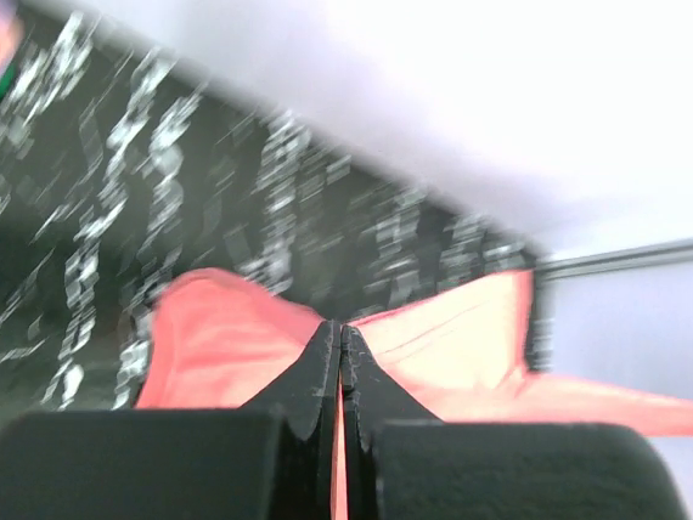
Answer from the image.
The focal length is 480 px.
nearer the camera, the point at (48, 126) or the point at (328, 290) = the point at (48, 126)
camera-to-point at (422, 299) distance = 0.710 m
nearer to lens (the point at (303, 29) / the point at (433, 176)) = the point at (303, 29)
